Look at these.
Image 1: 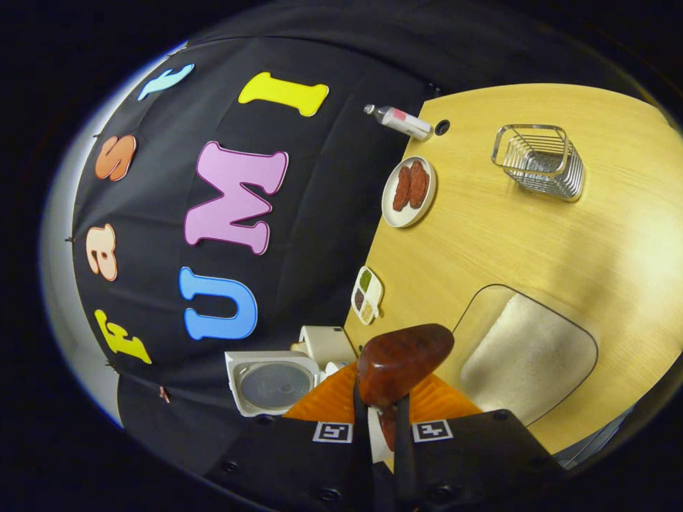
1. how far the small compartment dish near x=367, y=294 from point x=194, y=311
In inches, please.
~24.6 inches
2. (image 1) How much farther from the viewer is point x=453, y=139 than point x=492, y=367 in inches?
Close to 6.3 inches.
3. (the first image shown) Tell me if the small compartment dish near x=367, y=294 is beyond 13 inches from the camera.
yes
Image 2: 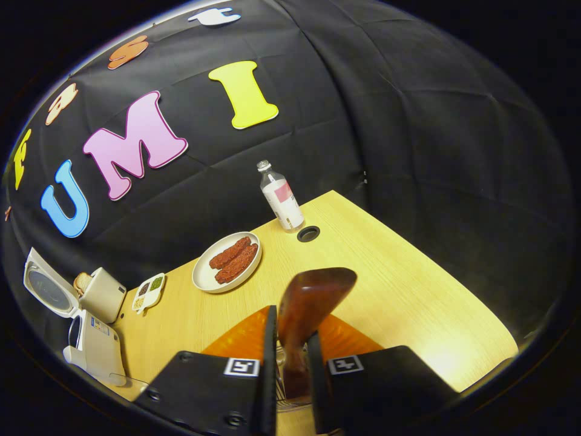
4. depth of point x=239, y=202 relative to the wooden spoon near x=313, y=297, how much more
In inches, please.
The gap is 22.2 inches.
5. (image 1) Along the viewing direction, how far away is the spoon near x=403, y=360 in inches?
I'd estimate 3.0 inches.
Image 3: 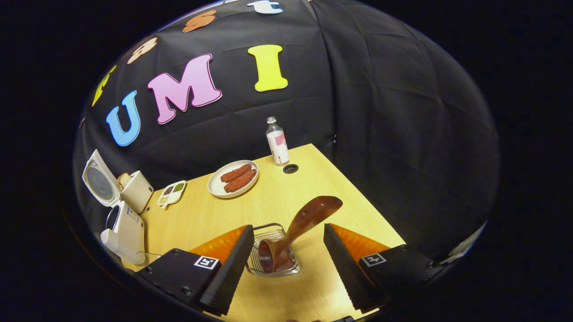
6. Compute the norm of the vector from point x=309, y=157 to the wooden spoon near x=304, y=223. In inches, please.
About 17.3 inches apart.
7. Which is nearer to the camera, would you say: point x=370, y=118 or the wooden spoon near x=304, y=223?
The closer one is the wooden spoon near x=304, y=223.
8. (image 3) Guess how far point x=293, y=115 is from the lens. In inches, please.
Close to 27.9 inches.
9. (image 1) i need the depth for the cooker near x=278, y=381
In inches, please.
Estimated at 17.5 inches.
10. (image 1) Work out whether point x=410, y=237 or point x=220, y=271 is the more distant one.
I think point x=220, y=271.
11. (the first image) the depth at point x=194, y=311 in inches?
Roughly 26.8 inches.
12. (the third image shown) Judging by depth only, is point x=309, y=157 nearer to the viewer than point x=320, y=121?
yes
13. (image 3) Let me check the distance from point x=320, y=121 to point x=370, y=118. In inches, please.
About 11.7 inches apart.
